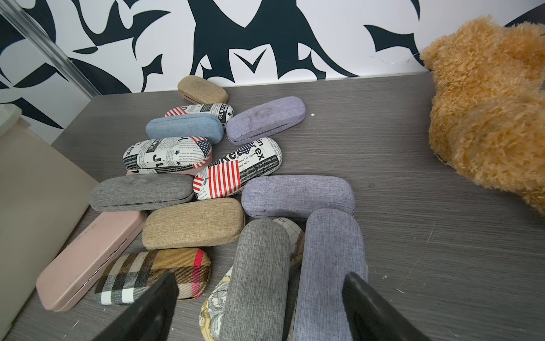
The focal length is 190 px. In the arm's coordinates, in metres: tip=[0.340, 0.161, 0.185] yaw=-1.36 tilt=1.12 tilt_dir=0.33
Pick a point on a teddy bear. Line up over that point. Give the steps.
Teddy bear: pixel (486, 117)
Where the gripper would land: (292, 304)
Offset right in the image ~ 0.176 m
Offset up in the image ~ 0.110 m
Image right, in the arm's axes = (cos(yaw), sin(yaw)) = (cos(-1.36), sin(-1.36)) = (0.209, -0.978)
Image up, in the arm's axes = (-sin(yaw), cos(yaw)) = (0.978, 0.209)
Move = offset right * image right + offset up * image up = 0.176 * (0.209, -0.978) + 0.110 * (0.978, 0.209) = (0.144, -0.149) m
Goal = tip + move = (0.340, 0.161) + (0.144, -0.149) = (0.484, 0.012) m
Length of the move = sqrt(0.144**2 + (-0.149)**2) = 0.207 m
Lined up before the move (within 0.02 m)? 0.207 >= 0.02, so no
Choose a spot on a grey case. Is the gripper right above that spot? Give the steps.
Grey case: pixel (256, 280)
Where the gripper would land: (292, 304)
Offset right in the image ~ -0.029 m
Offset up in the image ~ 0.015 m
Image right, in the arm's axes = (cos(yaw), sin(yaw)) = (cos(-1.36), sin(-1.36)) = (0.209, -0.978)
Image up, in the arm's axes = (-sin(yaw), cos(yaw)) = (0.978, 0.209)
Move = offset right * image right + offset up * image up = -0.029 * (0.209, -0.978) + 0.015 * (0.978, 0.209) = (0.009, 0.031) m
Goal = tip + move = (0.340, 0.161) + (0.009, 0.031) = (0.349, 0.192) m
Length of the move = sqrt(0.009**2 + 0.031**2) = 0.032 m
Lined up (within 0.02 m)? 0.032 >= 0.02, so no
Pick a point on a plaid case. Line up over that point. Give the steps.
Plaid case: pixel (142, 266)
Where the gripper would land: (292, 304)
Offset right in the image ~ -0.198 m
Offset up in the image ~ 0.041 m
Image right, in the arm's axes = (cos(yaw), sin(yaw)) = (cos(-1.36), sin(-1.36)) = (0.209, -0.978)
Image up, in the arm's axes = (-sin(yaw), cos(yaw)) = (0.978, 0.209)
Move = offset right * image right + offset up * image up = -0.198 * (0.209, -0.978) + 0.041 * (0.978, 0.209) = (-0.001, 0.202) m
Goal = tip + move = (0.340, 0.161) + (-0.001, 0.202) = (0.339, 0.363) m
Length of the move = sqrt((-0.001)**2 + 0.202**2) = 0.202 m
Lined up before the move (within 0.02 m)? 0.202 >= 0.02, so no
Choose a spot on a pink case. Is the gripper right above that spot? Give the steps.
Pink case: pixel (88, 257)
Where the gripper would land: (292, 304)
Offset right in the image ~ -0.299 m
Offset up in the image ~ 0.058 m
Image right, in the arm's axes = (cos(yaw), sin(yaw)) = (cos(-1.36), sin(-1.36)) = (0.209, -0.978)
Image up, in the arm's axes = (-sin(yaw), cos(yaw)) = (0.978, 0.209)
Move = offset right * image right + offset up * image up = -0.299 * (0.209, -0.978) + 0.058 * (0.978, 0.209) = (-0.006, 0.305) m
Goal = tip + move = (0.340, 0.161) + (-0.006, 0.305) = (0.334, 0.466) m
Length of the move = sqrt((-0.006)**2 + 0.305**2) = 0.305 m
Lined up (within 0.02 m)? 0.305 >= 0.02, so no
